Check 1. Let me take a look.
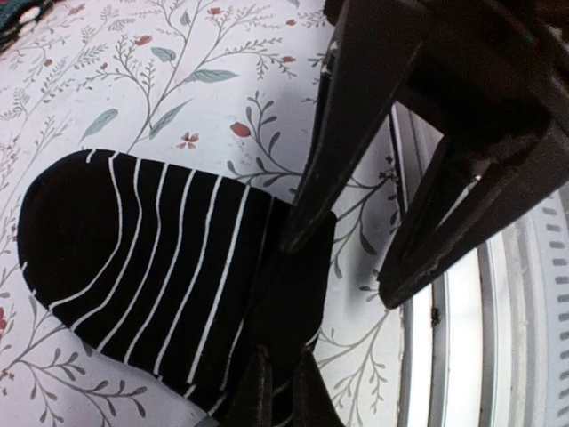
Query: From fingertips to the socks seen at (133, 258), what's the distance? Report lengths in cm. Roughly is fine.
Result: 7 cm, roughly.
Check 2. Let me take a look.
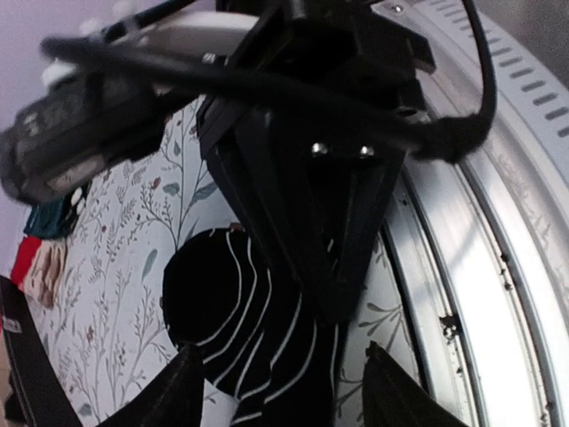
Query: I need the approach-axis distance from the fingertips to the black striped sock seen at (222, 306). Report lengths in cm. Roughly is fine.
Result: Roughly 5 cm.
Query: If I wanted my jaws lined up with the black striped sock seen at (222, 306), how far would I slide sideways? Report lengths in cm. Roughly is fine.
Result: From here, 3 cm left.
